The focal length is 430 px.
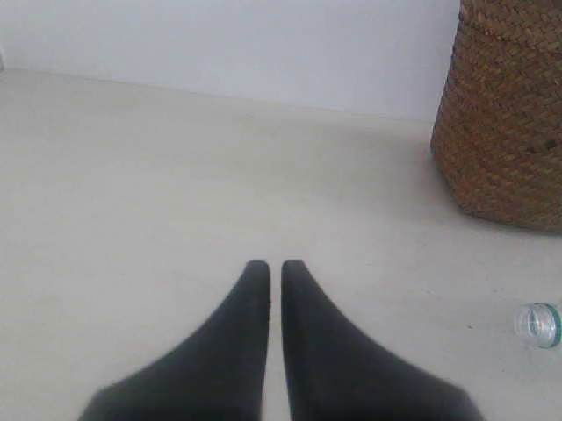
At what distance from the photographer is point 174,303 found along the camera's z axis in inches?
13.38

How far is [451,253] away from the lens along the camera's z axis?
1.399ft

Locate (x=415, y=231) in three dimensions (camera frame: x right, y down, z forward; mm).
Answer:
(142, 42, 452)

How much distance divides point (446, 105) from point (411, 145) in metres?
0.124

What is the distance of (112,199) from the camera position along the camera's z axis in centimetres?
44.4

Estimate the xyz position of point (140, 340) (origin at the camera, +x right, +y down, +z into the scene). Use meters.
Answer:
(-0.099, 0.106, 0.309)

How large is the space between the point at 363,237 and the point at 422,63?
34.7 centimetres

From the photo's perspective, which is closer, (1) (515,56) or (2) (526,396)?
(2) (526,396)

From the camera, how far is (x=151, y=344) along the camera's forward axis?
308 millimetres

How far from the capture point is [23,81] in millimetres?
673

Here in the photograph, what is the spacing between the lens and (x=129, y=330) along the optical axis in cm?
31.6

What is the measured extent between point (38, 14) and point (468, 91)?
2.087ft

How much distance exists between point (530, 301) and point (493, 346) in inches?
2.97

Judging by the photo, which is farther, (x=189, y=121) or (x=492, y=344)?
(x=189, y=121)

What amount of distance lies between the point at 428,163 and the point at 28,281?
18.63 inches

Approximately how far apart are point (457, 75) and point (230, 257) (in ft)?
1.033

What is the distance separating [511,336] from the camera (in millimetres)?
348

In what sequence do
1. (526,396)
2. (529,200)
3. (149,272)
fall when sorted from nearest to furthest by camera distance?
(526,396), (149,272), (529,200)

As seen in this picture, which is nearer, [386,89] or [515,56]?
[515,56]

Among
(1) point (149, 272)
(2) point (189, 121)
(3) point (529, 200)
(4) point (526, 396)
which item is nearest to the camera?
(4) point (526, 396)

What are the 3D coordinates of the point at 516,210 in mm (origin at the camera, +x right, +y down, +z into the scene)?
(251, 21, 461)

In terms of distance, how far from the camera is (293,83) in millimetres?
691

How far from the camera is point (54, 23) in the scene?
68.2cm
